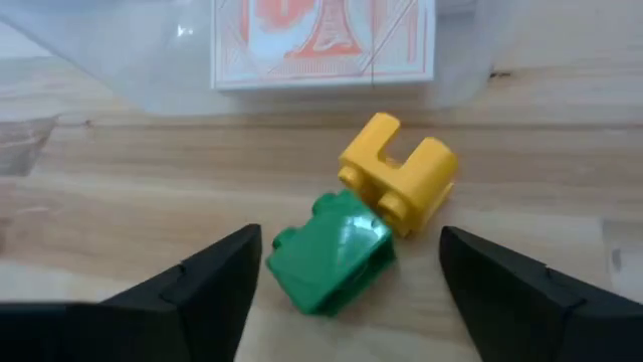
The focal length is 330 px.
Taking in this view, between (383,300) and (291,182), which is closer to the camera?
(383,300)

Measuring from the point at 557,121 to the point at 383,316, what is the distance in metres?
0.095

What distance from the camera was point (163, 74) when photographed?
18.2 cm

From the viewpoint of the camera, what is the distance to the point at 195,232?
0.138m

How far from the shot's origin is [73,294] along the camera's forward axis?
141 millimetres

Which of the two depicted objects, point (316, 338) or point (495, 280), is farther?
point (316, 338)

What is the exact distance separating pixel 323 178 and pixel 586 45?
0.117m

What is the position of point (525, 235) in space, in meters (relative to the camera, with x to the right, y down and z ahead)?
(0.067, 0.018, 0.107)

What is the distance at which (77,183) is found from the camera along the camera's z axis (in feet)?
0.548

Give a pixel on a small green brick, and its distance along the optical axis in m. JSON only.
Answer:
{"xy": [332, 252], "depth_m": 0.088}

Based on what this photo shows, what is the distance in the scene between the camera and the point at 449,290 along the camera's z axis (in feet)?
0.349

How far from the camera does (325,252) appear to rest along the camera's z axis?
3.49 inches

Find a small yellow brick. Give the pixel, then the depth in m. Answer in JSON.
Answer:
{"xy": [403, 176], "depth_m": 0.092}

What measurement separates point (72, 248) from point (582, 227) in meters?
0.206

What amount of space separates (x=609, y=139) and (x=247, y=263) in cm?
12.8

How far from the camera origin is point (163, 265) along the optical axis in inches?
5.35

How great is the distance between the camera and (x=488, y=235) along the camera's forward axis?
11.0 cm

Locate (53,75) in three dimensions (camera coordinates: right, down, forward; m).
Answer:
(-0.174, -0.069, 0.210)

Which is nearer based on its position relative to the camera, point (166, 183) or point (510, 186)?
point (510, 186)
